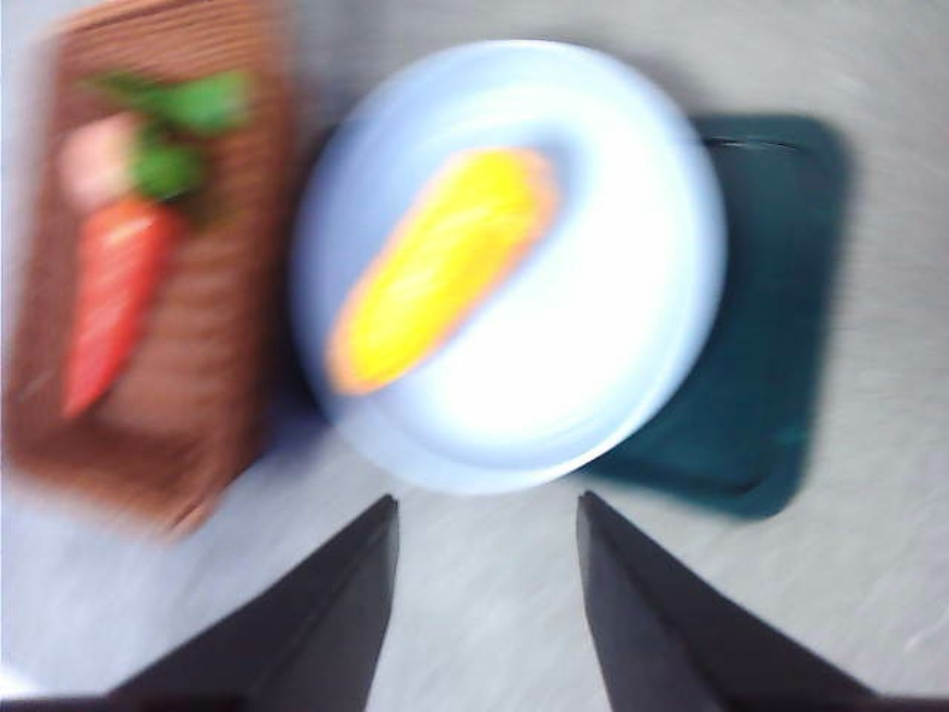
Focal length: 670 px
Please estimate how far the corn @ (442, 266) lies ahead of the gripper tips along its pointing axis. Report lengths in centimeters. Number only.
17.2
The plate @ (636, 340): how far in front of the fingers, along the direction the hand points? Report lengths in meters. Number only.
0.159
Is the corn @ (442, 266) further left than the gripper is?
Yes.
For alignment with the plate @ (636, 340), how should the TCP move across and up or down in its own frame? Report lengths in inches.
right by 2.5; down by 0.9
